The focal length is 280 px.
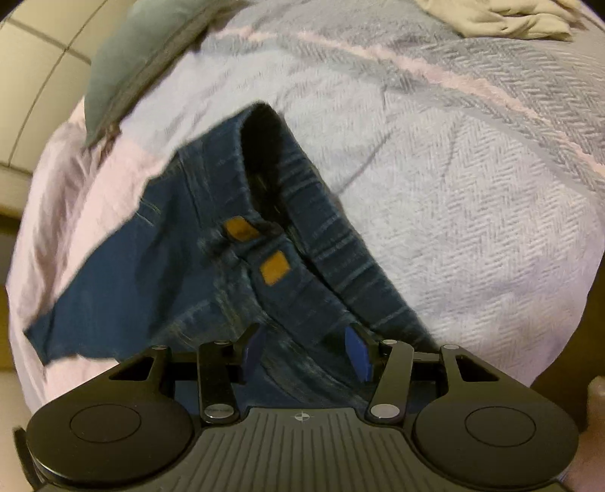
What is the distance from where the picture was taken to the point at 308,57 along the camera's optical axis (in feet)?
0.75

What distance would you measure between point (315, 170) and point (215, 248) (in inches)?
4.49

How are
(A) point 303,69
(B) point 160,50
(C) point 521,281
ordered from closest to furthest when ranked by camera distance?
(C) point 521,281 → (A) point 303,69 → (B) point 160,50

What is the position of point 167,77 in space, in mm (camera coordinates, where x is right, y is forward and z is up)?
(-216, 353, 315)

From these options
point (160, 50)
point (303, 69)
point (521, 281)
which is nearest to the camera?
point (521, 281)

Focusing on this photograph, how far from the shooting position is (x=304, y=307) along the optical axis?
0.21 m

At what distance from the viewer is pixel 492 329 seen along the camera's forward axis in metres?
0.16

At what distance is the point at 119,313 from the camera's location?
1.062ft

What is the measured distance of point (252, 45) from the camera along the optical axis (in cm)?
26.9

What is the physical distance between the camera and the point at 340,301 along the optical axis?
20.9cm

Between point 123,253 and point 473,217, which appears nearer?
point 473,217

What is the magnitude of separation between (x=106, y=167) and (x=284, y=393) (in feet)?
1.59

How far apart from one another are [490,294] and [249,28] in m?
0.41

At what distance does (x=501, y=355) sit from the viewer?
156 millimetres

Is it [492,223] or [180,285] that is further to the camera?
[180,285]

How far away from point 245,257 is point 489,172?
0.21 meters

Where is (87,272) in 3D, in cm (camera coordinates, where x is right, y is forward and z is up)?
(-35.9, 38.4, -1.0)

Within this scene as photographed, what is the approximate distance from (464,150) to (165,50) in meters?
0.48

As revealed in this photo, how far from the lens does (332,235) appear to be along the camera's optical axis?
21.7 centimetres

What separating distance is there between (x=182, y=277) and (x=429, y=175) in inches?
9.51

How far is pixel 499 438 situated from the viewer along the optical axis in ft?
0.13

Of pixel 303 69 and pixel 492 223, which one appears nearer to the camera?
pixel 492 223

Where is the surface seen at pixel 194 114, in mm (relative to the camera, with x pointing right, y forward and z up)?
(-127, 296, 188)
